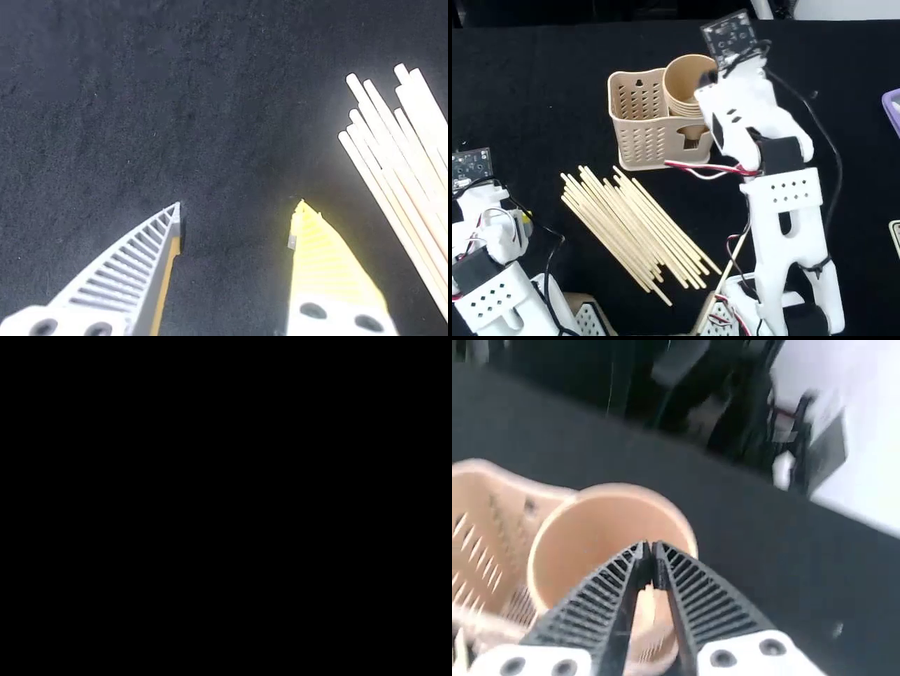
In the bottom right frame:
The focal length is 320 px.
Along the camera's viewing axis, point <885, 632> is 36.5 centimeters out.
The distance of point <592, 456> from point <814, 619> is about 31.8 centimeters.
The distance from the camera to point <719, 556> comes out to 36.2 centimeters.
